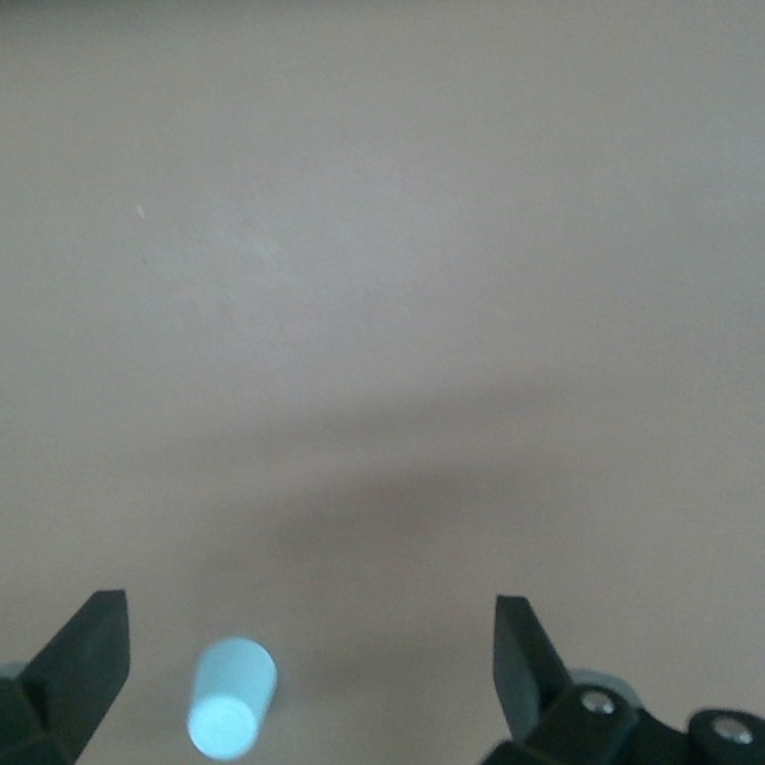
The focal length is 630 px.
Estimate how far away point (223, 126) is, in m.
0.553
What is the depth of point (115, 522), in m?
0.579
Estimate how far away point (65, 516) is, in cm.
57.6
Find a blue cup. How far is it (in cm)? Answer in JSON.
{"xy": [234, 698], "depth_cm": 52.3}
